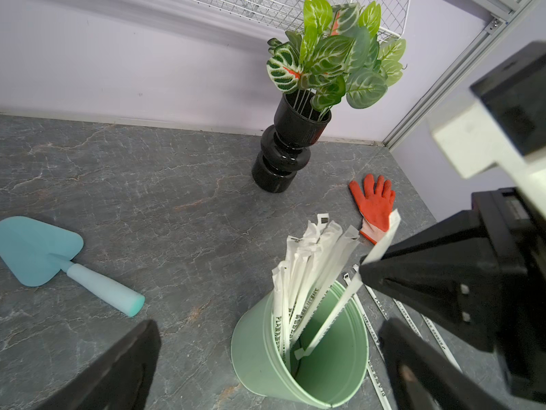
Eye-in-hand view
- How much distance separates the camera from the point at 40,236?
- Depth: 29.5 cm.
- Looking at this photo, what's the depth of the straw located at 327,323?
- It's about 20.1 cm away.
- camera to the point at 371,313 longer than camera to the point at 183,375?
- yes
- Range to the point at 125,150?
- It's 41.8 cm away.
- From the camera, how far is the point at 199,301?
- The depth is 33.5 cm.
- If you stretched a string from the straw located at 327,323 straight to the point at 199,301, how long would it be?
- Roughly 20.8 cm in a straight line.
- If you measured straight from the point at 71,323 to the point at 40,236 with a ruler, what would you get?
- Close to 11.8 cm.
